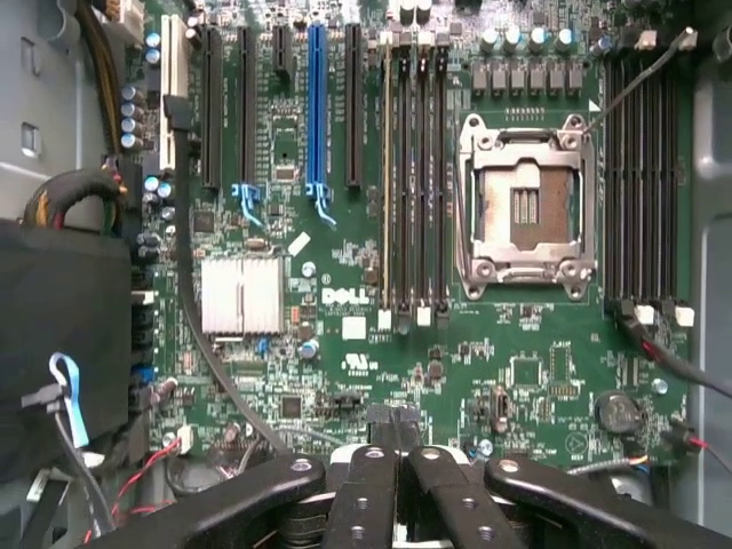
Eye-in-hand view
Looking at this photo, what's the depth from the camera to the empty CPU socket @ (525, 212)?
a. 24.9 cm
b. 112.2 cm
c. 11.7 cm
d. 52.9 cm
a
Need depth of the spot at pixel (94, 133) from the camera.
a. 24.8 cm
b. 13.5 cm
a
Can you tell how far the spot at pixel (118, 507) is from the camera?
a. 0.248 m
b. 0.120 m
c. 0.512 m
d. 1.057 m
a
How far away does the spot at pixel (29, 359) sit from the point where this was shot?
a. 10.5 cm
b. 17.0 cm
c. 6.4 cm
b
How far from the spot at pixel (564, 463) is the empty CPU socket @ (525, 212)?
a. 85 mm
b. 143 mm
b
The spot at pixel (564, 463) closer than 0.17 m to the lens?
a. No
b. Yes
a
